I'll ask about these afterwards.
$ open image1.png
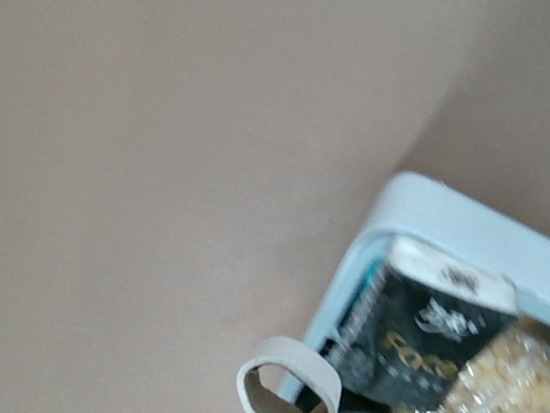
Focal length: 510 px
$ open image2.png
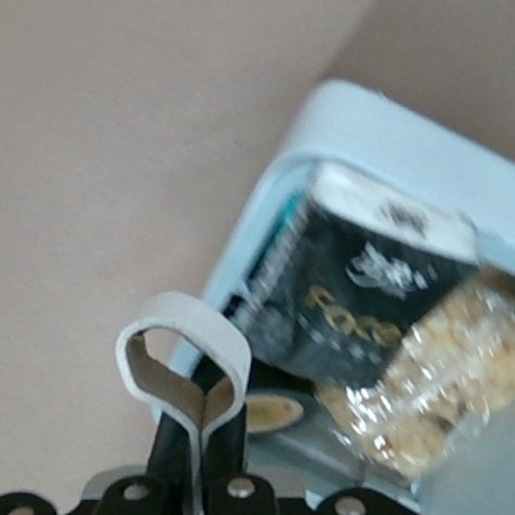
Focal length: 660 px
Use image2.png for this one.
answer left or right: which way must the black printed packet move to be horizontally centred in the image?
Left
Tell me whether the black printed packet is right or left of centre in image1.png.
Right
